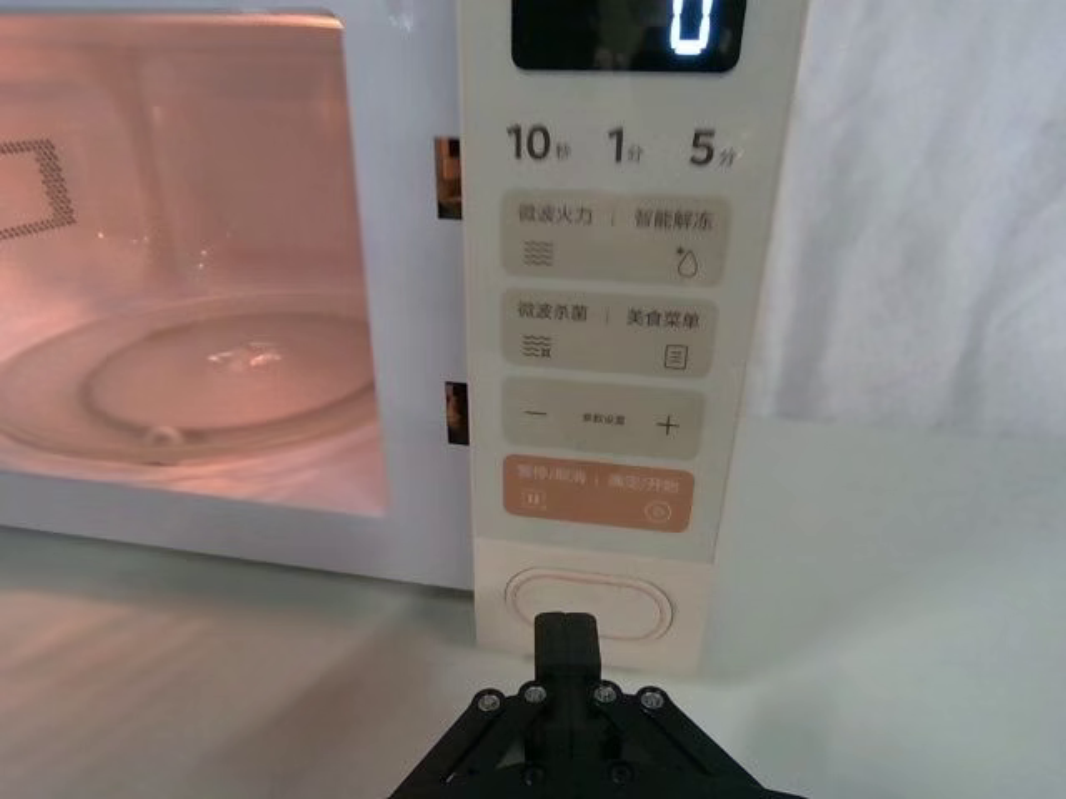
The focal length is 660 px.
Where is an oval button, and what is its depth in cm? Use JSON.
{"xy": [630, 608], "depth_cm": 22.4}
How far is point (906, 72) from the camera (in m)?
0.423
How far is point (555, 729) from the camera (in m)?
0.132
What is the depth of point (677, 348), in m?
0.180
